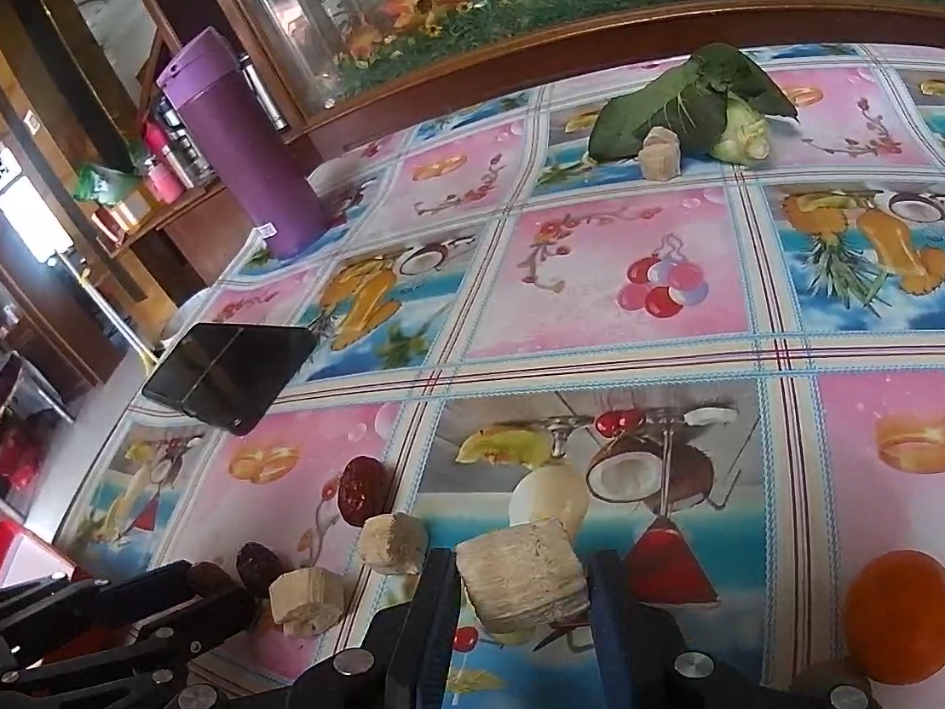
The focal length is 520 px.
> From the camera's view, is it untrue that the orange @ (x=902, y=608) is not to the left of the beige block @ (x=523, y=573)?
No.
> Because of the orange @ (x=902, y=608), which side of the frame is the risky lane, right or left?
Right.
